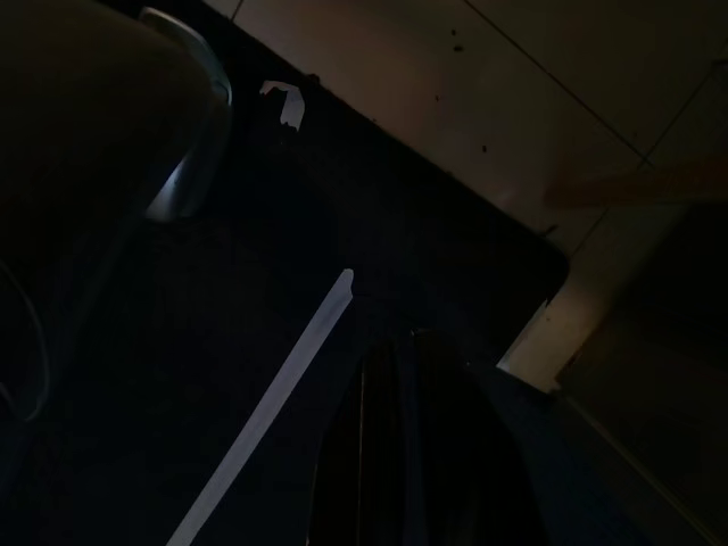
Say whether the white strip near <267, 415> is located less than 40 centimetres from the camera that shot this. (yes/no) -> No
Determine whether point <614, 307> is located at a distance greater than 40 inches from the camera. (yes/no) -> No
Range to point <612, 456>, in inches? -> Depth: 24.6 inches.
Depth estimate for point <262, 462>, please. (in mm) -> It's 749 millimetres away.
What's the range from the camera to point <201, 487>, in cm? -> Roughly 74.7 centimetres.
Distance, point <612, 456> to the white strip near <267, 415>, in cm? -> It's about 50.1 centimetres.
